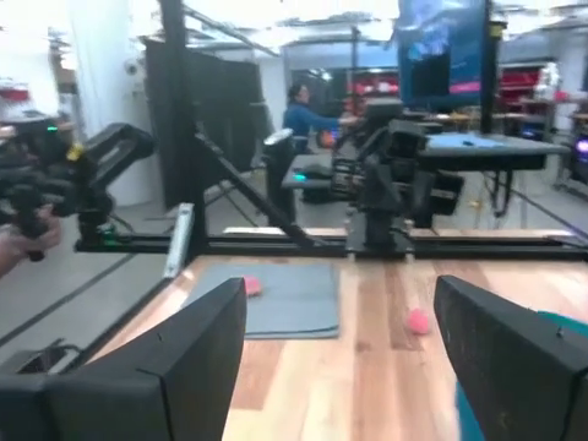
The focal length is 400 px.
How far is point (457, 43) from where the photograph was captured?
39.79 inches

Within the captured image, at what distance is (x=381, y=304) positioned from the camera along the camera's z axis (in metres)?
0.579

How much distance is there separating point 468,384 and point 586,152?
5.041m

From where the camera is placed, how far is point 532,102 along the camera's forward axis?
14.559 feet

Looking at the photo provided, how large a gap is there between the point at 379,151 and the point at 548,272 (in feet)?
1.212

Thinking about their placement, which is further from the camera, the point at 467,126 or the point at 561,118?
the point at 561,118

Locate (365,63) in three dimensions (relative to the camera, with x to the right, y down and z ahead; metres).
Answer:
(0.736, -1.614, 4.046)

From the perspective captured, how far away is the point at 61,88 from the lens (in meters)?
3.998

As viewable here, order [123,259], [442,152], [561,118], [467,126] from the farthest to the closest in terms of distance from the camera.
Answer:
[561,118] → [467,126] → [442,152] → [123,259]

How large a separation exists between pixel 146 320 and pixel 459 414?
42.5 centimetres

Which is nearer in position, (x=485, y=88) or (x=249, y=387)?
(x=249, y=387)

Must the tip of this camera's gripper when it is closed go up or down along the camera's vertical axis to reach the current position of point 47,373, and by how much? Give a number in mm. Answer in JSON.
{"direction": "down", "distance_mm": 140}

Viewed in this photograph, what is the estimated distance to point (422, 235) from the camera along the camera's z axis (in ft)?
2.628

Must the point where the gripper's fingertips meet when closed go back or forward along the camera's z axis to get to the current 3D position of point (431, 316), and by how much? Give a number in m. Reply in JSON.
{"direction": "forward", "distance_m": 0.434}

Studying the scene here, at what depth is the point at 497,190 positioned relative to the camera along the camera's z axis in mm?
1495

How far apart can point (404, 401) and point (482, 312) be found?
358 mm

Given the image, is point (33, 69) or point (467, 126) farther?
point (33, 69)

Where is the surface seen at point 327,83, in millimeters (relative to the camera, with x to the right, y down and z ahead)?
(360, -1451, 4208)

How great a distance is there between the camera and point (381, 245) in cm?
74.0

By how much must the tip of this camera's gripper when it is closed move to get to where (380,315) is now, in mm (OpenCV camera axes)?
(108, 114, 444)

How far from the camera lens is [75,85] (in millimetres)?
3925

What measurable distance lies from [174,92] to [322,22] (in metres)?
3.805

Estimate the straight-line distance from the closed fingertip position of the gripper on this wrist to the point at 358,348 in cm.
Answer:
40.1

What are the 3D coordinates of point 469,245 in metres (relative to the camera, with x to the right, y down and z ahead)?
(0.334, 0.048, 0.744)

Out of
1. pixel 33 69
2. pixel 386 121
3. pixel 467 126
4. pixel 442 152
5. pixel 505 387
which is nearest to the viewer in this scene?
pixel 505 387

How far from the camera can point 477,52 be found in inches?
36.70

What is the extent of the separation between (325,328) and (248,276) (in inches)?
7.10
